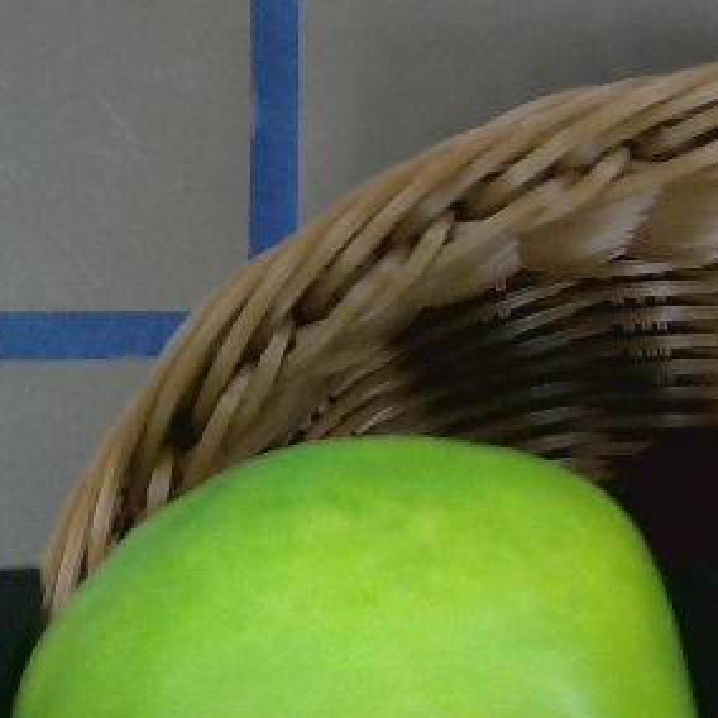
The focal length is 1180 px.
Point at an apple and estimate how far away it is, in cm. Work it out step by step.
Position in the image: (357, 613)
Edge pixels: (59, 613), (671, 613)
Span in the image = 671 - 59 = 612 px
True span ≈ 7.1 cm
Depth = focal length * true span / span in the image = 1180 * 7.1 / 612 = 13.7 cm
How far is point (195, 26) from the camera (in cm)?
23.5
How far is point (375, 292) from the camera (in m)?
0.169
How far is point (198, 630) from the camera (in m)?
0.128
